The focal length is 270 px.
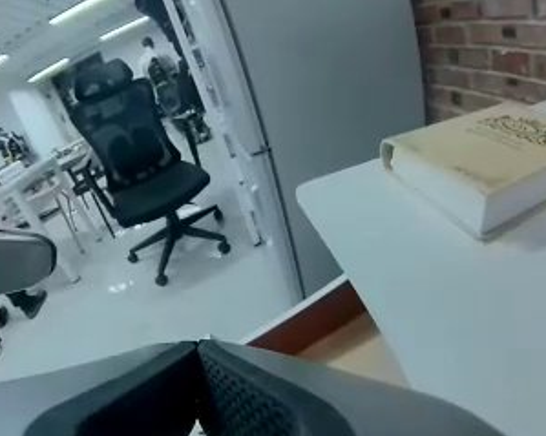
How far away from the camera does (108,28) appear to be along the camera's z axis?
3182 millimetres

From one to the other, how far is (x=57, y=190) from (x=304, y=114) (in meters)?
1.807

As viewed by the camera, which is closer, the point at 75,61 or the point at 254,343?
the point at 254,343

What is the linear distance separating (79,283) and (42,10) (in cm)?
407.6

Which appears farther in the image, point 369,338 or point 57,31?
point 57,31

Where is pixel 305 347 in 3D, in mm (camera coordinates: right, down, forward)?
(64, 228, 478)

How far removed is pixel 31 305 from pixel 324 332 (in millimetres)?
1896

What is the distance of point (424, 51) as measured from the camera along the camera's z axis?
0.731 metres

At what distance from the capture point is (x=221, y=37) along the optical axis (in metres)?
0.533

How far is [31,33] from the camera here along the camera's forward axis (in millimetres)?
2679

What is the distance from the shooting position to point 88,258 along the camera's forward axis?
5.618 ft

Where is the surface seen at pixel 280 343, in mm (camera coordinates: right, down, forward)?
(18, 214, 458)

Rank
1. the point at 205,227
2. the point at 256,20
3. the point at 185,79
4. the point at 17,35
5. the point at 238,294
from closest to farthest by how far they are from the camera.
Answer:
the point at 256,20
the point at 185,79
the point at 238,294
the point at 205,227
the point at 17,35

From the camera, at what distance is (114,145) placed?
4.410ft

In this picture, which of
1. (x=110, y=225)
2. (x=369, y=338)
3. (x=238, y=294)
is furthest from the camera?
(x=110, y=225)

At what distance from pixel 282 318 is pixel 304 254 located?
0.475m

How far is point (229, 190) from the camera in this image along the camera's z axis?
6.650 ft

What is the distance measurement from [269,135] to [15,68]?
4.977 m

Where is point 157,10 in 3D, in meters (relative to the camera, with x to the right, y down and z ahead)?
(-0.415, -0.832, 0.860)

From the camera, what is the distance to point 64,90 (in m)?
3.324

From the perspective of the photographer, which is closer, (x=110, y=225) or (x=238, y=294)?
(x=238, y=294)

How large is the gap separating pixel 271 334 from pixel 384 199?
277 mm

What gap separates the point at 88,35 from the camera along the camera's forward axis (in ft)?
10.183
